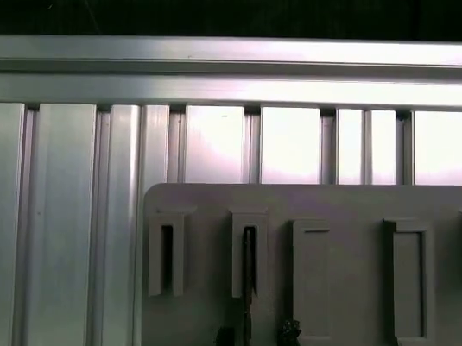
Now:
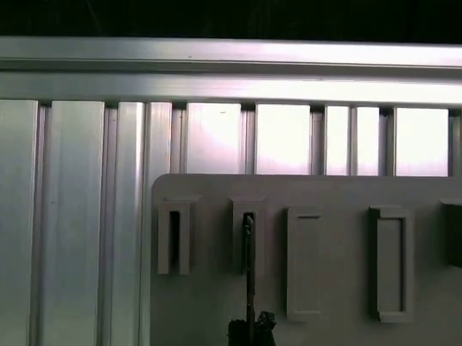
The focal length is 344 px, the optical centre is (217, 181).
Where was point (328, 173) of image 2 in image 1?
[340, 182]
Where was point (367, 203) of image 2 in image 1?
[381, 215]
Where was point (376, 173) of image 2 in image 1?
[393, 182]
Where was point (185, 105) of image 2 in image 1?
[184, 108]
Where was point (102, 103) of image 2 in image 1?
[93, 107]
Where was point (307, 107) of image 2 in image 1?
[317, 110]
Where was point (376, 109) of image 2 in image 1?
[392, 112]
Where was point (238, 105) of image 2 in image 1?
[242, 108]
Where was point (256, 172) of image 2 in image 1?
[261, 181]
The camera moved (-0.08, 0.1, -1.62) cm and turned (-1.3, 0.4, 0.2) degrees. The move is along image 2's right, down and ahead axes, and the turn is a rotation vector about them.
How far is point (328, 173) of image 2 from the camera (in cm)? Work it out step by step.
In image 1: (340, 182)
Lens distortion: small
Without the rotation = (340, 182) rotated by (1.3, -0.4, -0.2) degrees = (337, 174)
Shift in x = 337 - 328 = 9 px, too small to triangulate
Depth ≈ 19.3 cm
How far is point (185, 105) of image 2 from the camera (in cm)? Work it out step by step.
In image 1: (184, 108)
Lens distortion: small
Without the rotation = (184, 108) rotated by (1.3, -0.4, -0.2) degrees = (181, 100)
Shift in y = 100 - 105 = -5 px, too small to triangulate
Depth ≈ 19.7 cm
